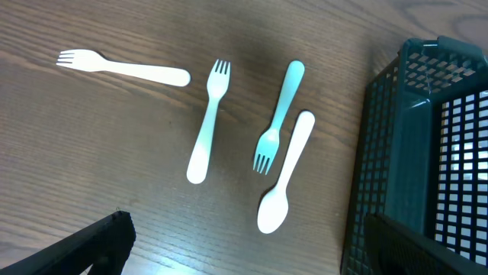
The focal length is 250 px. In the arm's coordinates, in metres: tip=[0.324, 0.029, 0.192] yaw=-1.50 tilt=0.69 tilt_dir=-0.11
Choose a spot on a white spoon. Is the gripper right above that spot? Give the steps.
White spoon: at (273, 206)
Going straight down, the gripper lands at: (219, 203)
Error right in the image: about 0.064 m
Error up in the image: about -0.003 m
Image right, in the arm's axes = (cos(yaw), sin(yaw)) = (cos(-1.50), sin(-1.50)) = (0.071, -0.997)
Image up, in the arm's axes = (-sin(yaw), cos(yaw)) = (0.997, 0.071)
Move = error right * image right + error up * image up = 0.064 * (0.071, -0.997) + (-0.003) * (0.997, 0.071) = (0.002, -0.064) m
New position = tip + move = (0.324, 0.029) + (0.002, -0.064) = (0.326, -0.035) m
Length of the move = sqrt(0.002^2 + (-0.064)^2) = 0.064 m
Lined up (within 0.02 m)? 0.064 >= 0.02, so no
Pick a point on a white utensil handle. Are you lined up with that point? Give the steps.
White utensil handle: at (306, 121)
Going straight down, the gripper lands at: (219, 203)
Error right in the image: about 0.109 m
Error up in the image: about 0.103 m
Image right, in the arm's axes = (cos(yaw), sin(yaw)) = (cos(-1.50), sin(-1.50)) = (0.071, -0.997)
Image up, in the arm's axes = (-sin(yaw), cos(yaw)) = (0.997, 0.071)
Move = error right * image right + error up * image up = 0.109 * (0.071, -0.997) + 0.103 * (0.997, 0.071) = (0.110, -0.101) m
New position = tip + move = (0.324, 0.029) + (0.110, -0.101) = (0.434, -0.072) m
Length of the move = sqrt(0.110^2 + (-0.101)^2) = 0.149 m
Lined up (within 0.02 m)? 0.149 >= 0.02, so no
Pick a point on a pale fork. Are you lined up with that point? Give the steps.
Pale fork: at (217, 83)
Going straight down, the gripper lands at: (219, 203)
Error right in the image: about -0.007 m
Error up in the image: about 0.147 m
Image right, in the arm's axes = (cos(yaw), sin(yaw)) = (cos(-1.50), sin(-1.50)) = (0.071, -0.997)
Image up, in the arm's axes = (-sin(yaw), cos(yaw)) = (0.997, 0.071)
Move = error right * image right + error up * image up = -0.007 * (0.071, -0.997) + 0.147 * (0.997, 0.071) = (0.146, 0.017) m
New position = tip + move = (0.324, 0.029) + (0.146, 0.017) = (0.470, 0.046) m
Length of the move = sqrt(0.146^2 + 0.017^2) = 0.147 m
Lined up (within 0.02 m)? 0.147 >= 0.02, so no
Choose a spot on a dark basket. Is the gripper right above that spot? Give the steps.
Dark basket: at (421, 176)
Going straight down, the gripper lands at: (219, 203)
Error right in the image: about 0.267 m
Error up in the image: about 0.035 m
Image right, in the arm's axes = (cos(yaw), sin(yaw)) = (cos(-1.50), sin(-1.50)) = (0.071, -0.997)
Image up, in the arm's axes = (-sin(yaw), cos(yaw)) = (0.997, 0.071)
Move = error right * image right + error up * image up = 0.267 * (0.071, -0.997) + 0.035 * (0.997, 0.071) = (0.054, -0.264) m
New position = tip + move = (0.324, 0.029) + (0.054, -0.264) = (0.378, -0.235) m
Length of the move = sqrt(0.054^2 + (-0.264)^2) = 0.269 m
Lined up (within 0.02 m)? 0.269 >= 0.02, so no
